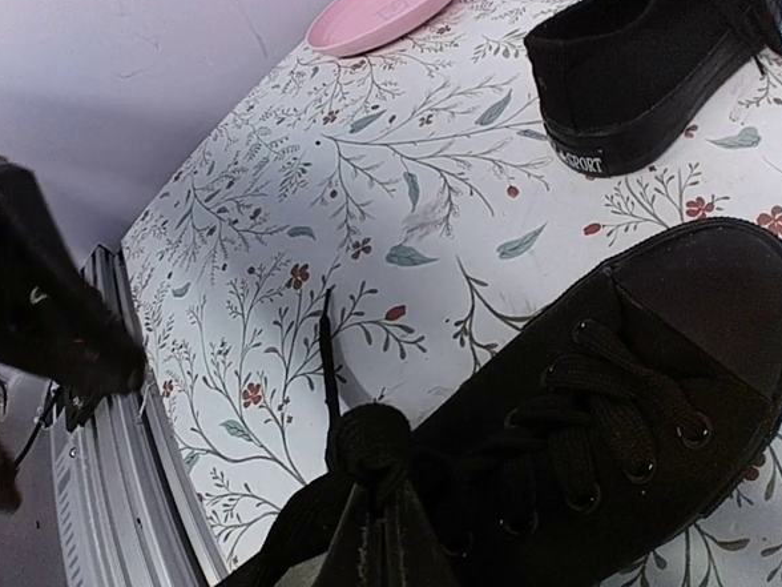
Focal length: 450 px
As seen from the camera, a string stretched from the shoe near (629, 61) to the gripper would run in which direction, right or left?
=> left
Camera's-eye view: which sideways move, left or right, would risk hitting the shoe near (629, 61)?
=> right
